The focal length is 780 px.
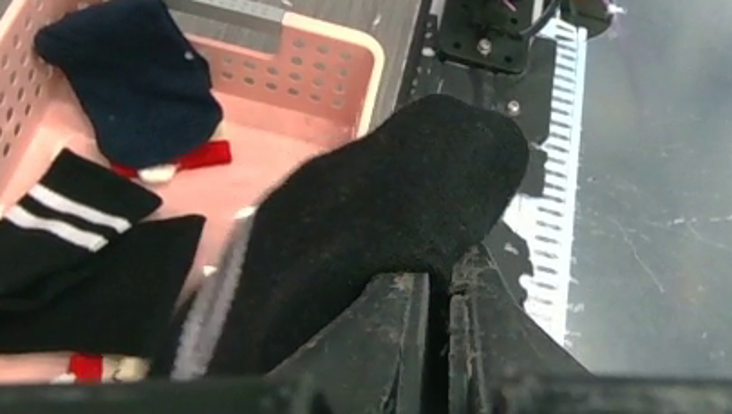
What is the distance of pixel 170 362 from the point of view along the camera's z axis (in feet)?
1.40

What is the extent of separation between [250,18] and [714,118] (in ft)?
1.20

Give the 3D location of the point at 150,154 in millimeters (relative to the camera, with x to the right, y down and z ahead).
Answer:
(-129, -33, 488)

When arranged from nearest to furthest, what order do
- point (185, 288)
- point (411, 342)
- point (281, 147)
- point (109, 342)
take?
point (411, 342) → point (109, 342) → point (185, 288) → point (281, 147)

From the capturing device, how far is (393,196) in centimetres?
13.3

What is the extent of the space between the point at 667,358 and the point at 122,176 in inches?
14.07

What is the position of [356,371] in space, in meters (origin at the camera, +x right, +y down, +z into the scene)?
(-0.001, 0.017, 0.085)

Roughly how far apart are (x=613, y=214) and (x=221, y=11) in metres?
0.29

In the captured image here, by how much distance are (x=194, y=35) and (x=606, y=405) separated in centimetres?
49.1

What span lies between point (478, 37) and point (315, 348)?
519 mm

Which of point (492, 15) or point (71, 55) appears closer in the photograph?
point (71, 55)

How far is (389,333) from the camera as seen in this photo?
0.316 feet

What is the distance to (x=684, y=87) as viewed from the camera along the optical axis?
0.60 metres

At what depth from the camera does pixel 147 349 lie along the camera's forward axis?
433 mm

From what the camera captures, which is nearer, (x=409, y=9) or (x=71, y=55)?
(x=71, y=55)

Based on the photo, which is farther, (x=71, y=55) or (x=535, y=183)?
(x=535, y=183)

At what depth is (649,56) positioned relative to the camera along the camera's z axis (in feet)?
2.00

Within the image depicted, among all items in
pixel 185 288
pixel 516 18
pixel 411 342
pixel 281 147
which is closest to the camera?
pixel 411 342

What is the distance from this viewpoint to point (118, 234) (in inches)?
18.03

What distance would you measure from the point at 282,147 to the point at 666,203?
273mm

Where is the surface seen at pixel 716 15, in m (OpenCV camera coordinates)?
(0.306, -0.167, 0.645)

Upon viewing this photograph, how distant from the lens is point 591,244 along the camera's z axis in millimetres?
520

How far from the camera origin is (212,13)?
0.47m
